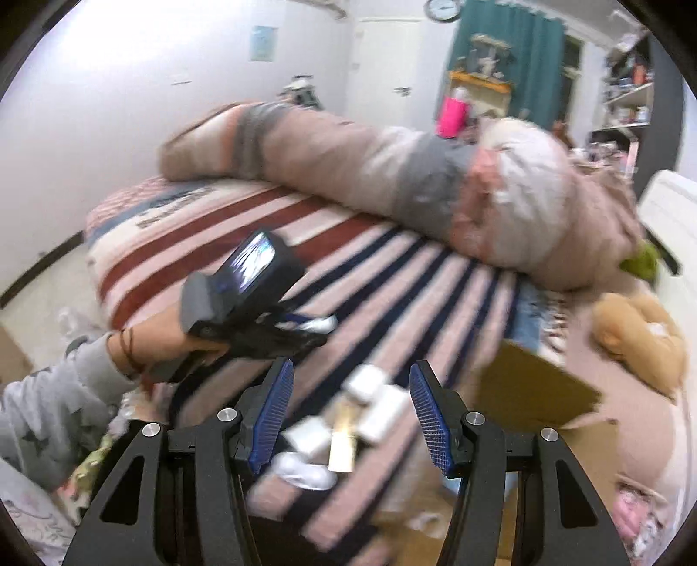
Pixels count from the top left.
Measured from the camera, is the spot at x=313, y=168 farther than the spot at x=352, y=484?
yes
Tell me which of the spot at x=145, y=365 and the spot at x=289, y=421 sits nearer to the lens.
The spot at x=145, y=365 sits closer.
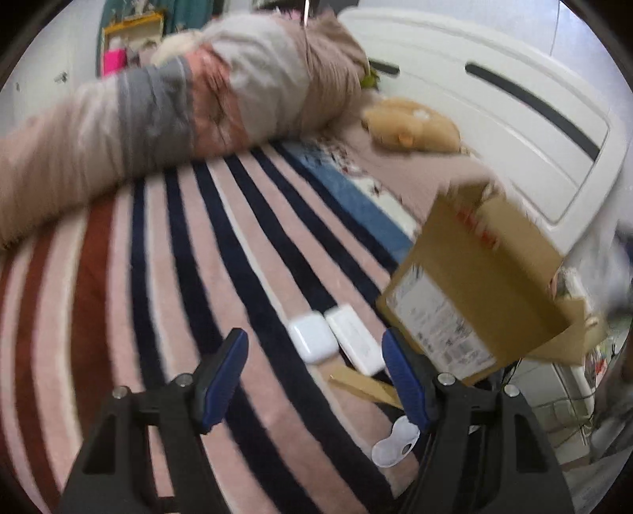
Measured from the camera, is the spot at x=275, y=404 farther than the spot at x=115, y=289?
no
Tell me which of the spot at x=252, y=277 and the spot at x=126, y=356 sits nearer to the lens.
The spot at x=126, y=356 sits closer.
